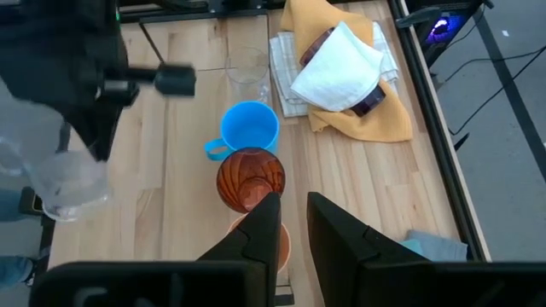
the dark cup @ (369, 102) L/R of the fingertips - Right
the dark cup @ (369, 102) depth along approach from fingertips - 40.9 centimeters
